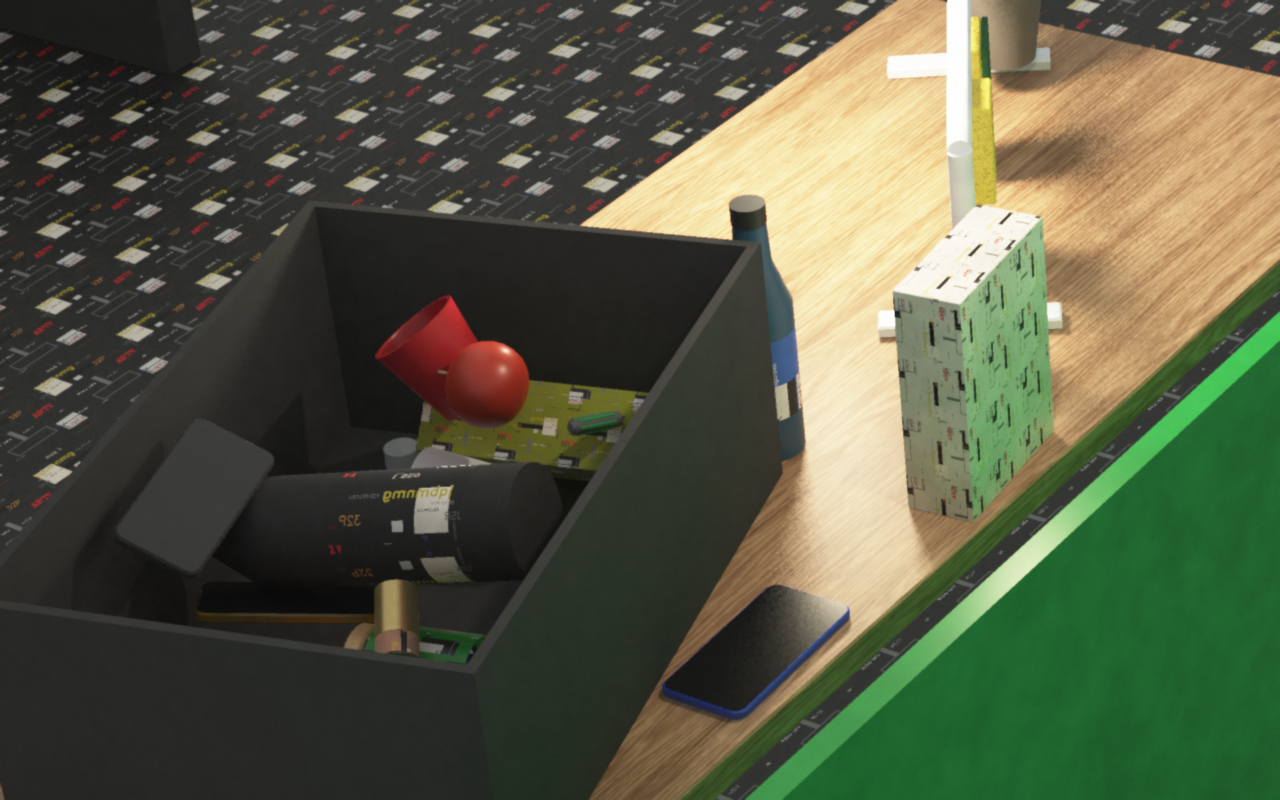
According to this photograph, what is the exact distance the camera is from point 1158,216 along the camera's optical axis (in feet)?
11.175

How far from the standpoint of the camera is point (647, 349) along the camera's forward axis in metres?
3.071

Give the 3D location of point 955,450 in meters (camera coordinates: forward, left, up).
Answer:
(2.979, -0.251, -0.040)

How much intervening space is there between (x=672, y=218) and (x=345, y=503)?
76.7 cm

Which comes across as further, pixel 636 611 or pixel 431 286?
pixel 431 286

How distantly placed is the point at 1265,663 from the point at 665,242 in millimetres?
584

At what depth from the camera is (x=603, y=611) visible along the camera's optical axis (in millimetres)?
2736

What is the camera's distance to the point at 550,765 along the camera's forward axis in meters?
2.667

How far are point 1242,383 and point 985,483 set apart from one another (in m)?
0.365

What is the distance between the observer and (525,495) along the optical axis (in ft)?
9.101

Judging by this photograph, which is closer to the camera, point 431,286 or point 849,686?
point 431,286

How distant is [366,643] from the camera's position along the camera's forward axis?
281.0 centimetres

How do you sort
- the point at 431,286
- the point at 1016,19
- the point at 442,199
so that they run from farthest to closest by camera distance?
1. the point at 442,199
2. the point at 1016,19
3. the point at 431,286

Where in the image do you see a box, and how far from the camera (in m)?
[974, 362], 2.948 m

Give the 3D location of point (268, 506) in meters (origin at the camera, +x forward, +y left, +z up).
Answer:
(2.845, 0.283, -0.081)

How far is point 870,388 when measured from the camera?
3201 mm

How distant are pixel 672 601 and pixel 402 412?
1.379 ft

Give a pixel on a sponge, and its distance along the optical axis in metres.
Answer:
[983, 142], 3.286 metres

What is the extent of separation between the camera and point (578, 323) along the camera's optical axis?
3.082m
